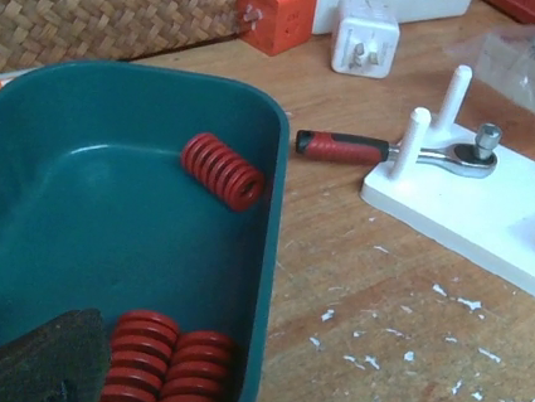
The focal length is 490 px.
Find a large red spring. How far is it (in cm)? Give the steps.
Position in the image: (215, 165)
Edges: (188, 142), (257, 199)
Apparent size = sqrt((257 - 188)**2 + (199 - 142)**2) = 89 px
Real size ~ 5.8 cm
Distance from the camera = focal length * real size / apparent size = 490 * 5.8 / 89 = 31.9 cm
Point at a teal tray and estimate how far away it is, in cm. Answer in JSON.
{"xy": [64, 204], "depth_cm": 29.6}
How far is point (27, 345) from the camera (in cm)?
7.5
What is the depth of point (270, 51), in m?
0.476
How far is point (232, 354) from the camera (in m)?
0.221
